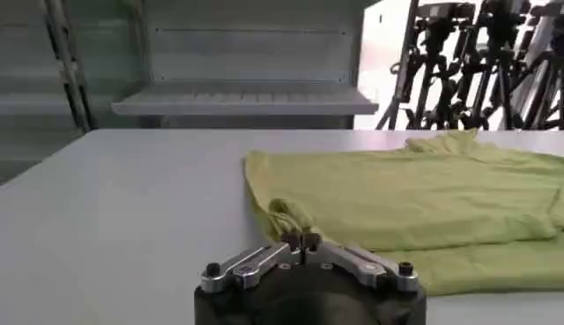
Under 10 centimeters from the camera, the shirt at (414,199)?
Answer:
No
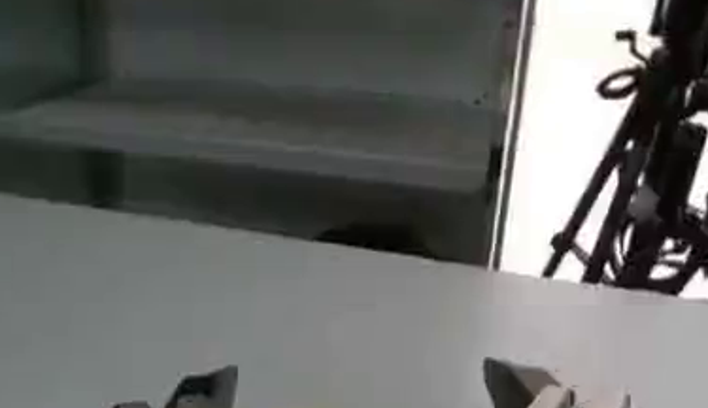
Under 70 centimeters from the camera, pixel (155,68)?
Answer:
No
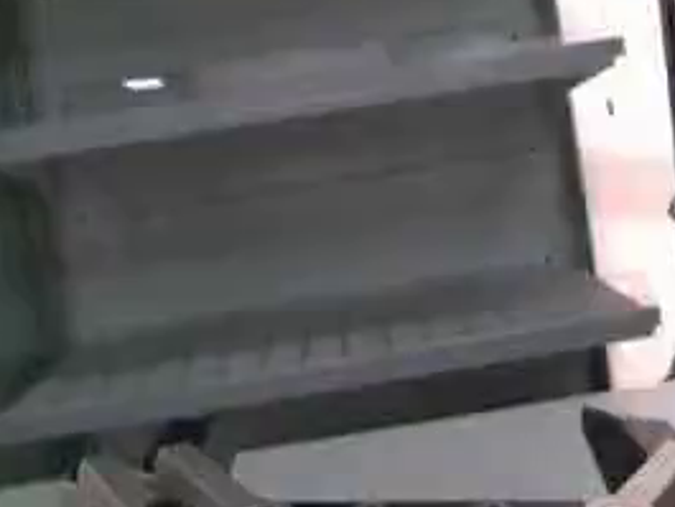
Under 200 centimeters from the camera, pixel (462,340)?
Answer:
Yes
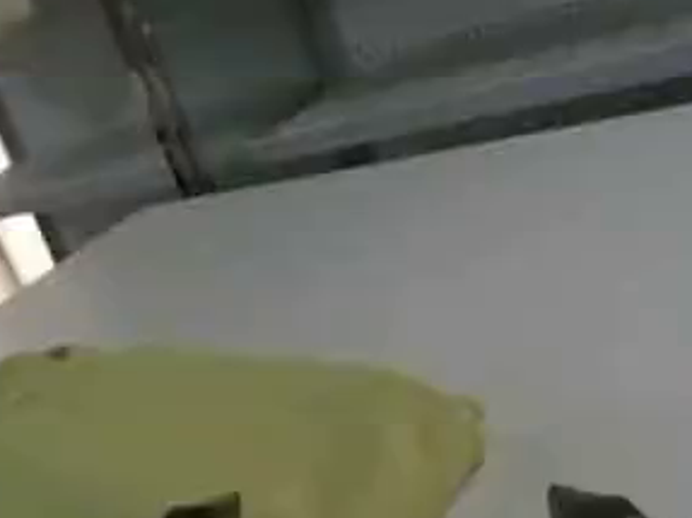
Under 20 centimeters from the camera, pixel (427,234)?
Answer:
No
